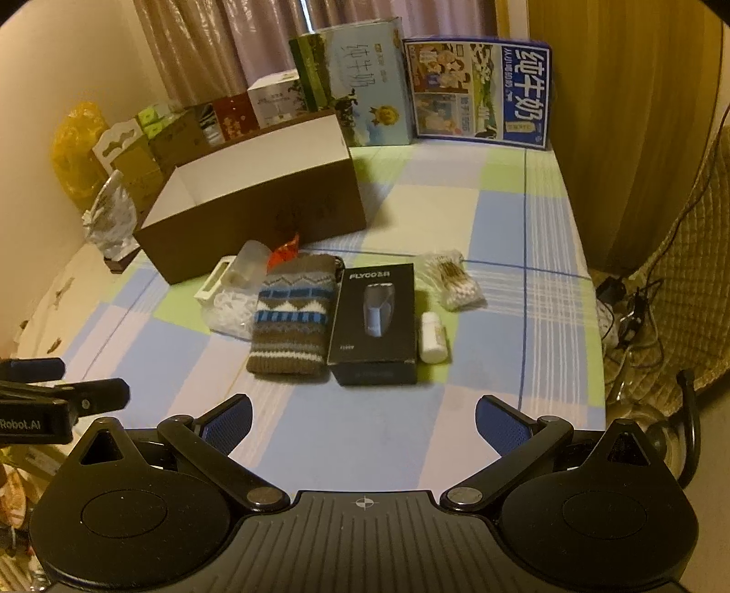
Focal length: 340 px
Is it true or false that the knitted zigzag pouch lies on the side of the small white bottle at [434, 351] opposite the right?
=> true
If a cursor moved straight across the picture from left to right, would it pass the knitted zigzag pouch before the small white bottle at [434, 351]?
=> yes
